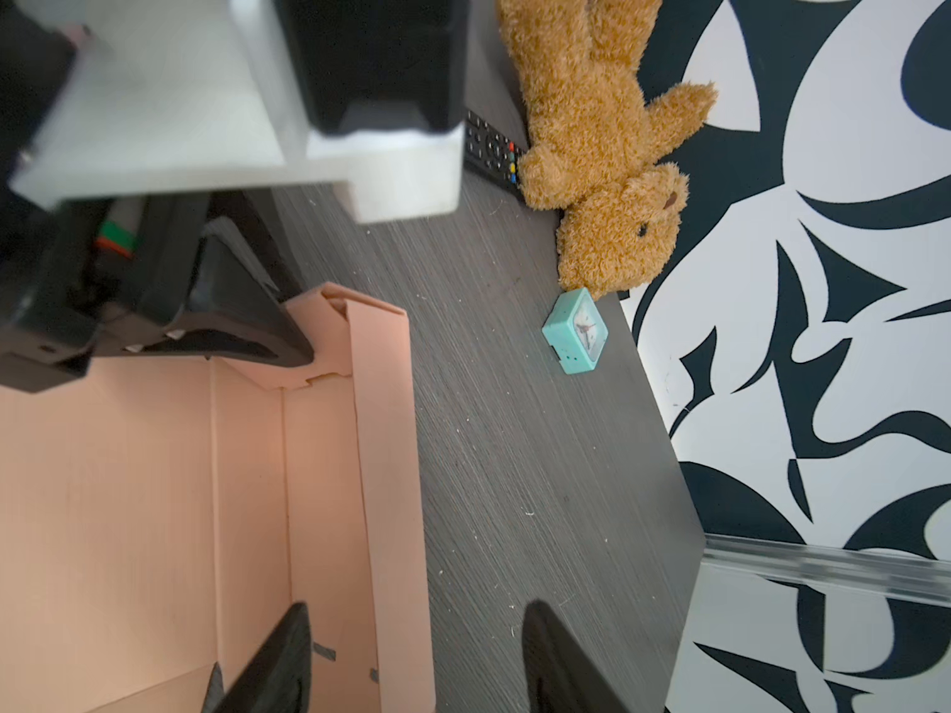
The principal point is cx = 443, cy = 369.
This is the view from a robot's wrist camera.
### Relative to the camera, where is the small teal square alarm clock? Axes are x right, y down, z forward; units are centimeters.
(14.9, -4.5, 40.6)

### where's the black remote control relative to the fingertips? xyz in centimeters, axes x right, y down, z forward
(6.4, -24.2, 28.3)

